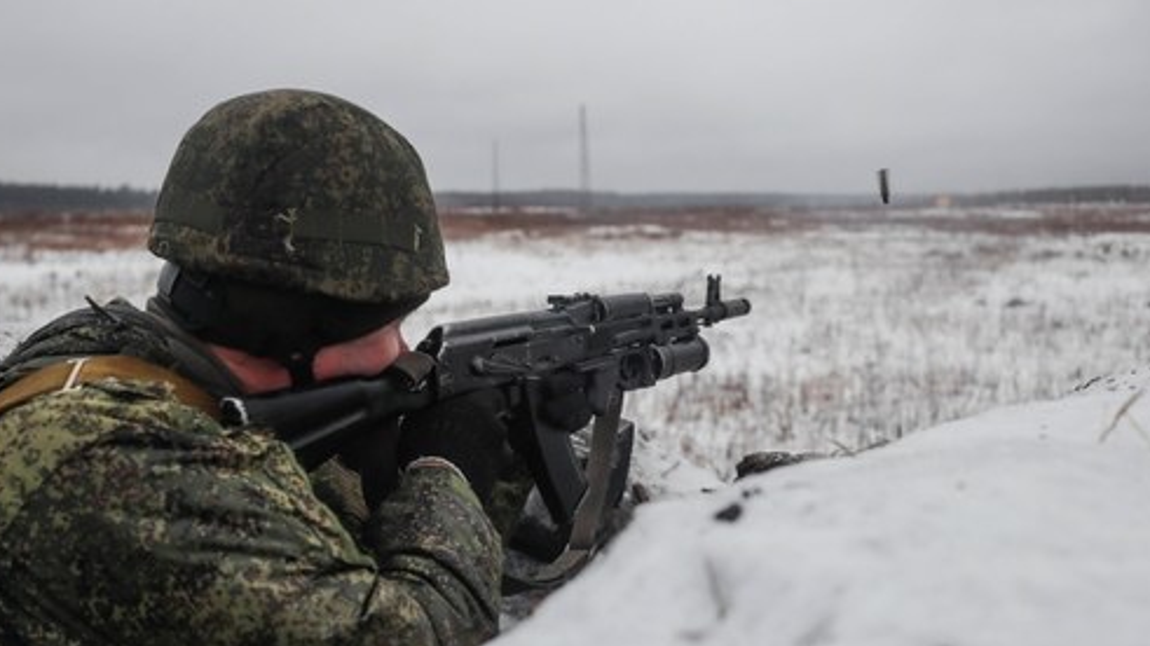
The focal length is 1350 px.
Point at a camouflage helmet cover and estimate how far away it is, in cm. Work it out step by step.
Position in the image: (300, 202)
Edges: (167, 174), (439, 232)
Size in the image = sqrt((439 - 167)**2 + (232 - 174)**2) = 278 px
Real size ~ 24.2 cm
Depth = focal length * real size / size in the image = 1350 * 24.2 / 278 = 117.5 cm
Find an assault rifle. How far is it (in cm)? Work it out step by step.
Position in the image: (523, 375)
Edges: (233, 422), (748, 310)
Size in the image = sqrt((748 - 233)**2 + (422 - 310)**2) = 527 px
Real size ~ 64.8 cm
Depth = focal length * real size / size in the image = 1350 * 64.8 / 527 = 166.0 cm
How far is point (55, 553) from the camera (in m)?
0.916
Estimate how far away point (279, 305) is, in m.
1.158
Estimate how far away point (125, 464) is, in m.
0.929
